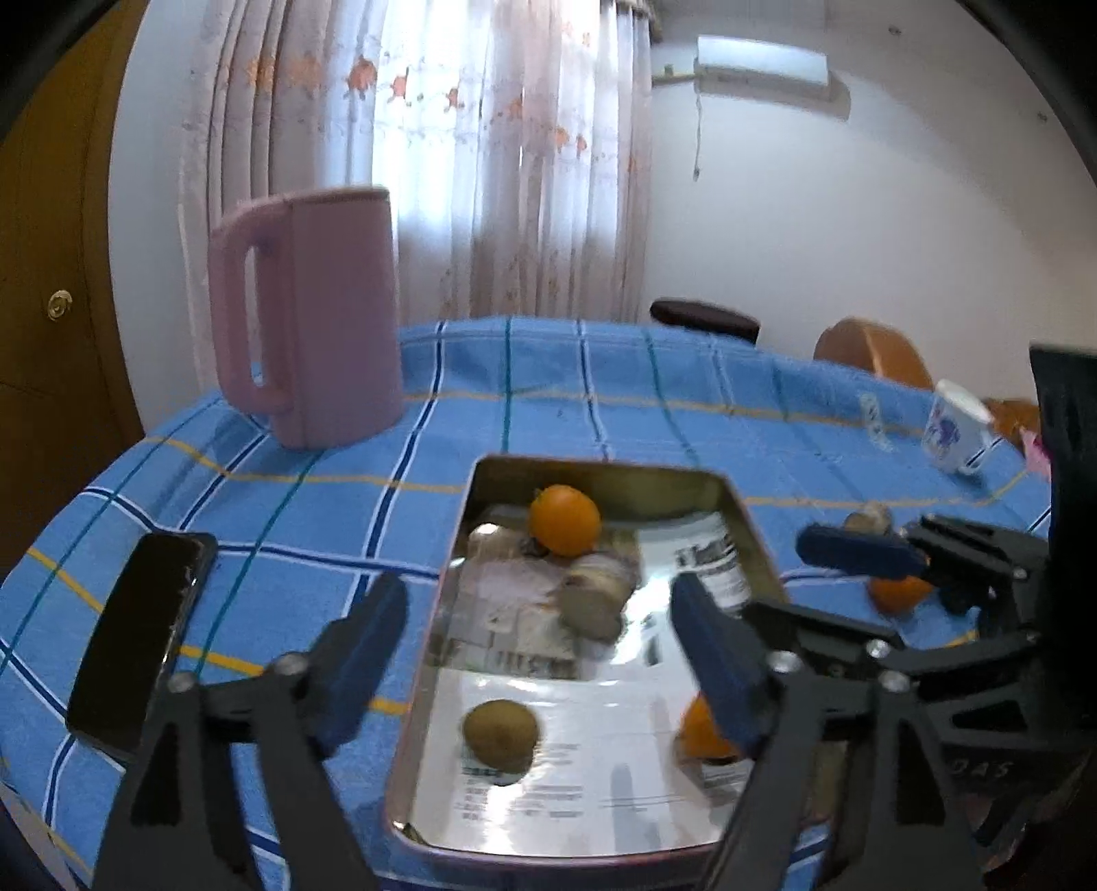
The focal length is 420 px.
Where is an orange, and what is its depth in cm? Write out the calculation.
Location: (564, 519)
Edge pixels: (532, 501), (598, 543)
Apparent span = sqrt((598 - 532)**2 + (543 - 501)**2) = 78 px
Actual span ~ 4.2 cm
Distance from the camera = focal length * actual span / apparent span = 420 * 4.2 / 78 = 22.6 cm
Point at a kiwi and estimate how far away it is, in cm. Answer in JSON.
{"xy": [499, 732], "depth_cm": 12.4}
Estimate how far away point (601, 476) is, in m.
0.238
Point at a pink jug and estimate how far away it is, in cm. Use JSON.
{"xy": [309, 316], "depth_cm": 27.0}
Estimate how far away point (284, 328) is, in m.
0.268
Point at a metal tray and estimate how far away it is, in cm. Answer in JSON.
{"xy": [657, 489], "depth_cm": 24.1}
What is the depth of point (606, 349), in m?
0.430
